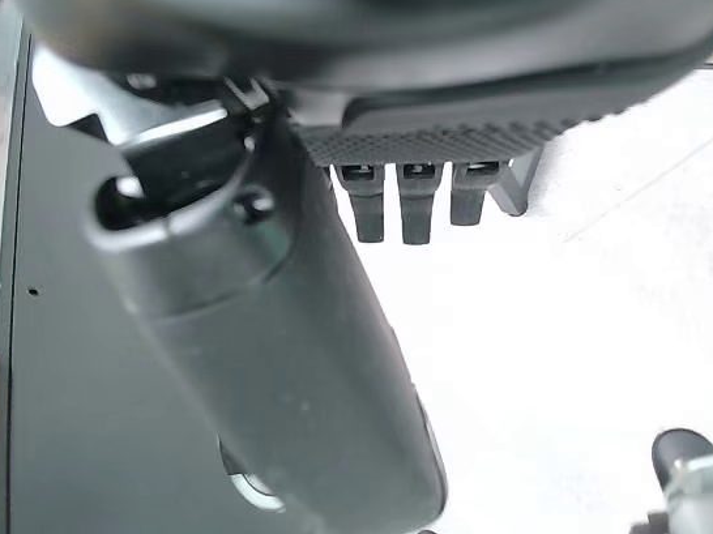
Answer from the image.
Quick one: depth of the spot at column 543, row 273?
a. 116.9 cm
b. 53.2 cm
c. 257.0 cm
b. 53.2 cm
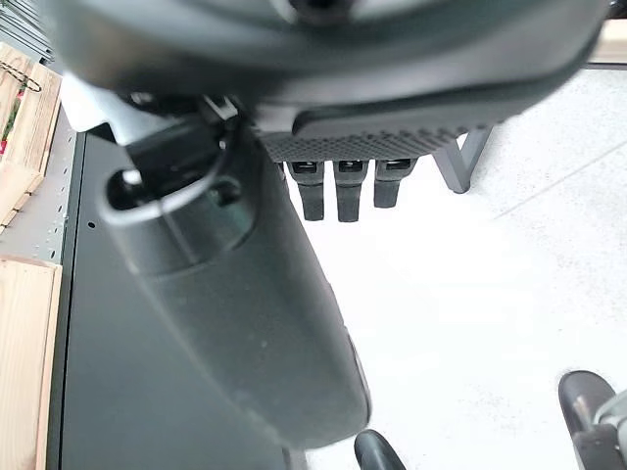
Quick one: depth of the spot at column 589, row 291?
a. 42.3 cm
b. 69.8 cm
a. 42.3 cm
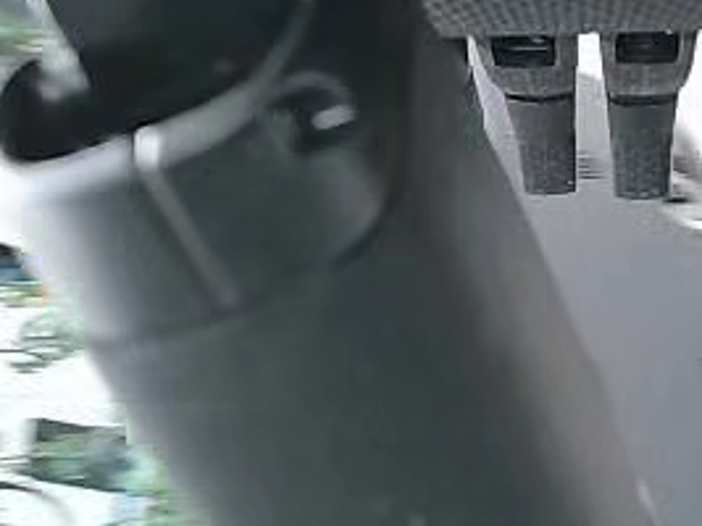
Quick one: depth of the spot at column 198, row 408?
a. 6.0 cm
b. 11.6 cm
a. 6.0 cm
